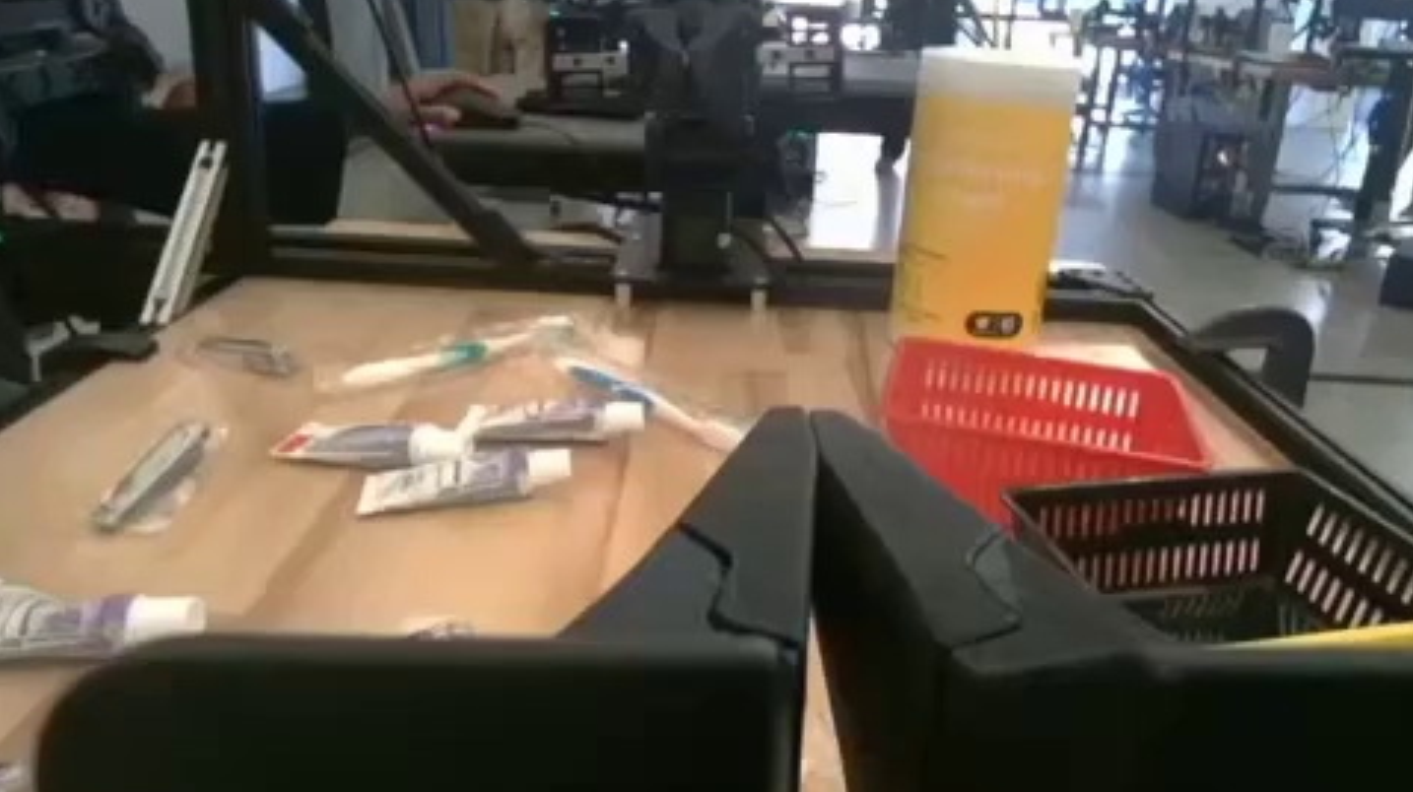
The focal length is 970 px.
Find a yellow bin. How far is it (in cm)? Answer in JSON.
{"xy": [991, 131], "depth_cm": 62.2}
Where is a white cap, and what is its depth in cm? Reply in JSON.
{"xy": [152, 610], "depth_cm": 34.7}
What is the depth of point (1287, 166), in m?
4.49
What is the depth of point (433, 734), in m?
0.03
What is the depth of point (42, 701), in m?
0.33
